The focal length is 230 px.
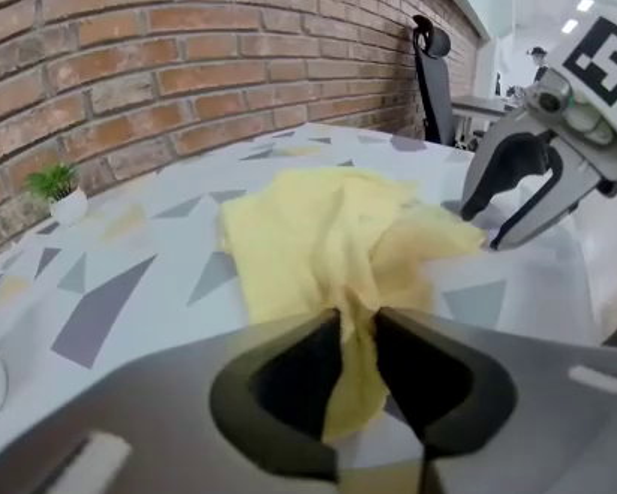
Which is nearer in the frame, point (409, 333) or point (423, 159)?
point (409, 333)

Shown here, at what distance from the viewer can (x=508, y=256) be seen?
0.150 m

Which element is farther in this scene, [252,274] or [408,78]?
[408,78]

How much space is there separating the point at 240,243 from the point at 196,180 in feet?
0.728

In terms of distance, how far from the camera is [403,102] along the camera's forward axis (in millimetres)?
836

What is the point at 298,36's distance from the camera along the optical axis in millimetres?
411

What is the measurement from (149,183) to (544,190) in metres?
0.522

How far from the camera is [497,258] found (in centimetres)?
15.1

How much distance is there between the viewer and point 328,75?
0.529 m

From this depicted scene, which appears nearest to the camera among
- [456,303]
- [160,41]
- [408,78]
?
[456,303]

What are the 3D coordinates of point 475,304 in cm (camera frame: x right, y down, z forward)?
(11.1, 4.5, 13.0)

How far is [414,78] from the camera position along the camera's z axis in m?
0.813

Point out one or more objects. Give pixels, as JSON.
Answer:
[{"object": "yellow towel", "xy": [315, 234]}]

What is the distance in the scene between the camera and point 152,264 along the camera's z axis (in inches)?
7.86

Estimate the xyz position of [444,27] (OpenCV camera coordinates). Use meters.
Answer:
(0.775, -1.293, 0.780)

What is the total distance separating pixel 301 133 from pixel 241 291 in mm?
448

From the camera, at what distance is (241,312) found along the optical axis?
0.158 metres

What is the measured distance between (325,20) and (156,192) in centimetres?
60.2
